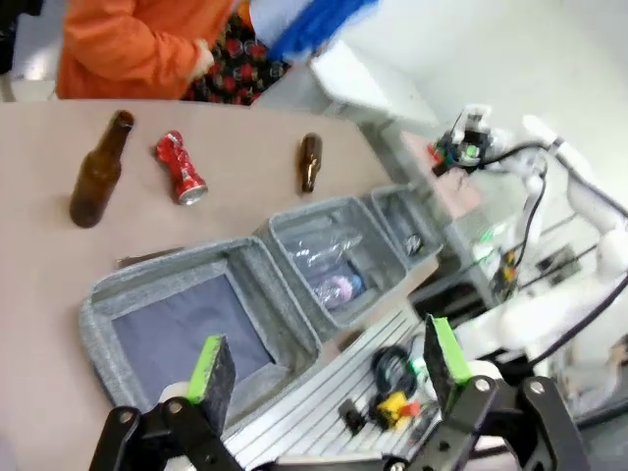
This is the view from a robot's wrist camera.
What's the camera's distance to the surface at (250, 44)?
~1097 millimeters.

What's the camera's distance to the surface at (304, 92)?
~2353 millimeters.

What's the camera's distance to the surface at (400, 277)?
~738 millimeters.

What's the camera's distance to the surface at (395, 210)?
~1073 millimeters.

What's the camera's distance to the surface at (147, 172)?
~540 millimeters.

